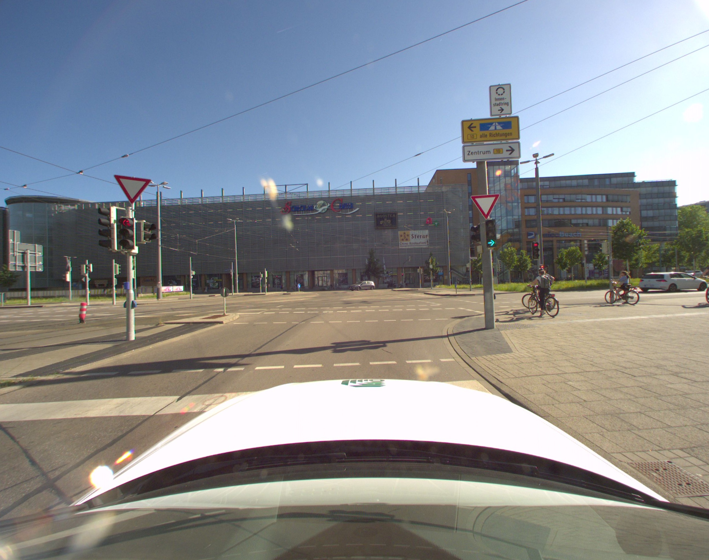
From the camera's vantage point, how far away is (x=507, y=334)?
269 inches

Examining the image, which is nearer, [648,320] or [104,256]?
[648,320]

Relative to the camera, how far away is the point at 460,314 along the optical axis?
11.4m

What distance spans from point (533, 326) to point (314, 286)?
6042 cm

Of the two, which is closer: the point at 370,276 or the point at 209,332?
the point at 209,332

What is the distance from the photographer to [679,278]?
19.0m

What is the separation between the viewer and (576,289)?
23.5m

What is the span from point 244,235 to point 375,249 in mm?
31851

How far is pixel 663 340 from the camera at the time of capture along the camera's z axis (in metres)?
5.39

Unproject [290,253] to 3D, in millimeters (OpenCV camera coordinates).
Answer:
(-16718, -5988, 63951)

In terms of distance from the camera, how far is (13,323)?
11.7 meters

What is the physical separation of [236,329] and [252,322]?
139 cm

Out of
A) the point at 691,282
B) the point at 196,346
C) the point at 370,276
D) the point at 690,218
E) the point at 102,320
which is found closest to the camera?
the point at 196,346

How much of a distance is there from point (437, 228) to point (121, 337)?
61.3 meters

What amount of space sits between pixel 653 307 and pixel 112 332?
1914 centimetres

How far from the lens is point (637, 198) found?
70.1 meters

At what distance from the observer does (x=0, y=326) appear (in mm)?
10649

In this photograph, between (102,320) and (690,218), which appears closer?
(102,320)

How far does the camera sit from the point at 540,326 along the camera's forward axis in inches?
300

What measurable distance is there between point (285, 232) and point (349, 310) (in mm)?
54549

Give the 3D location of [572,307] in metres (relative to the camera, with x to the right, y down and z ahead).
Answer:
(9.71, 1.29, 12.08)

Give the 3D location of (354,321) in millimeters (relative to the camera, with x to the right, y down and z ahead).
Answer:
(-188, 1590, 9998)

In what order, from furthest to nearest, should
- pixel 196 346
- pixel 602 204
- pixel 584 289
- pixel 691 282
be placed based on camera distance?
pixel 602 204, pixel 584 289, pixel 691 282, pixel 196 346
